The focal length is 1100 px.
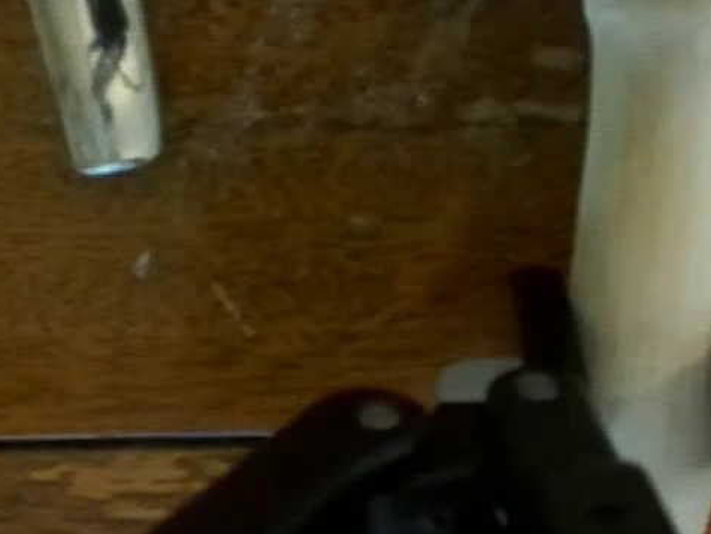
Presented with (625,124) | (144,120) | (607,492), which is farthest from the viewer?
(144,120)

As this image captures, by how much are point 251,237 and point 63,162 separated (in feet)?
0.103

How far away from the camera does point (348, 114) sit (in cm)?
17.5

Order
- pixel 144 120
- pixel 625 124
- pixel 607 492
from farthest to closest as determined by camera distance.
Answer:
pixel 144 120, pixel 625 124, pixel 607 492

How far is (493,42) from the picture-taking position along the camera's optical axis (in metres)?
0.173

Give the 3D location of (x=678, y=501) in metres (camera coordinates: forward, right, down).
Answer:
(0.155, 0.046, 0.034)

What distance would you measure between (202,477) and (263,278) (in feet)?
0.117

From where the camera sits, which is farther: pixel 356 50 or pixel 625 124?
pixel 356 50

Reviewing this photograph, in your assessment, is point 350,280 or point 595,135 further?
point 350,280

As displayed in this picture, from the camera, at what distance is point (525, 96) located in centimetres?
17.5

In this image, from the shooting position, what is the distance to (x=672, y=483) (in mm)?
154

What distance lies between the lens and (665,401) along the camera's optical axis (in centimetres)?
15.0

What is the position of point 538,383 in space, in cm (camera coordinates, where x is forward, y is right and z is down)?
(12.8, 2.2, 1.4)

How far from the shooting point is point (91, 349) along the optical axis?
181 mm

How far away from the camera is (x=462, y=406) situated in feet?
0.435

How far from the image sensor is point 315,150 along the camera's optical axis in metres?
0.176

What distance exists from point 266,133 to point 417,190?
0.085ft

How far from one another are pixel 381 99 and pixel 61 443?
0.077 meters

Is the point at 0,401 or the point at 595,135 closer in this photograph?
the point at 595,135

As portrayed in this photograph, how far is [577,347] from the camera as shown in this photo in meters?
0.155

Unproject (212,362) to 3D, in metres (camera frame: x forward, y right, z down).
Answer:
(0.183, -0.023, 0.016)

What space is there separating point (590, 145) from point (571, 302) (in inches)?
0.90
